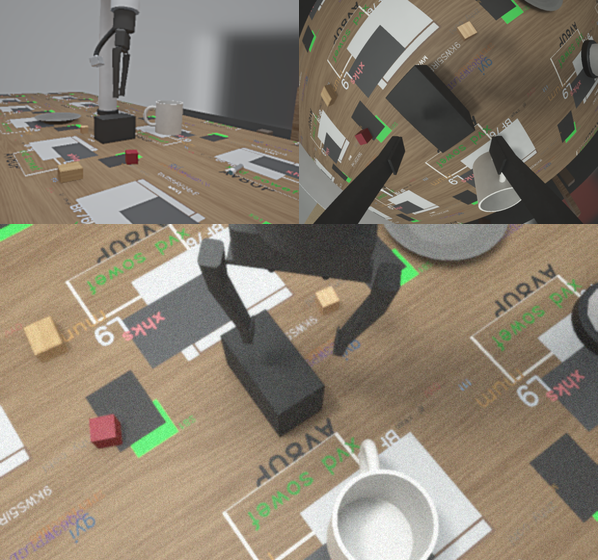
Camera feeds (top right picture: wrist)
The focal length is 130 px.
1. Am I right that the cube at 363,136 is closer to the camera than the battery at 387,192, or not?
A. Yes
B. No
A.
2. How far does the camera sit from the block at 466,31?
A. 8.9 centimeters
B. 13.9 centimeters
B.
3. In terms of distance from the camera, by what margin does the mug at 492,186 exceed the box at 431,107?
A. 0.5 centimeters
B. 4.8 centimeters
C. 2.3 centimeters
D. 1.1 centimeters
C.
4. Are the camera and pixel 403,174 separated by more than 10 centimeters?
A. Yes
B. No
A.
5. Camera-to-pixel 529,10 range?
A. 13.2 centimeters
B. 4.0 centimeters
C. 7.3 centimeters
A.
6. Under 16 centimeters from the camera, pixel 475,210?
A. Yes
B. No
B.
